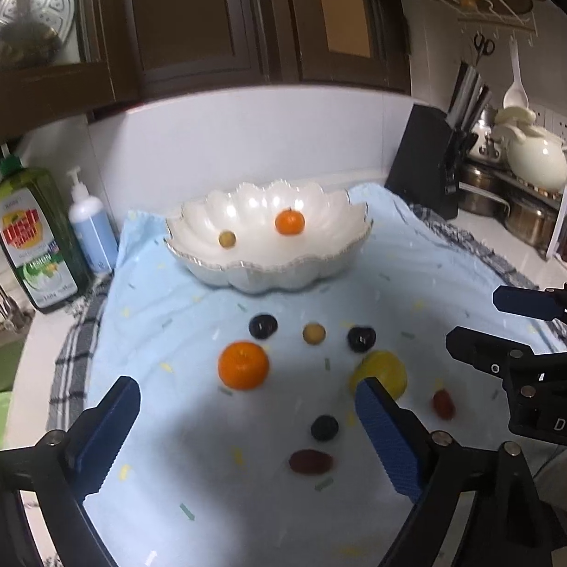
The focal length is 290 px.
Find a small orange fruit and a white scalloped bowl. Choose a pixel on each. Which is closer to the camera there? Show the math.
Small orange fruit: pixel (243, 362), depth: about 23.3 cm
White scalloped bowl: pixel (253, 218), depth: about 47.7 cm
Depths: 23.3 < 47.7
Answer: small orange fruit
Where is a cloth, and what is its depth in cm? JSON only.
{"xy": [199, 500], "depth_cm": 16.8}
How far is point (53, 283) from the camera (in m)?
0.355
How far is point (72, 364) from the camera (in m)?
0.284
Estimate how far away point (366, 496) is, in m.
0.156
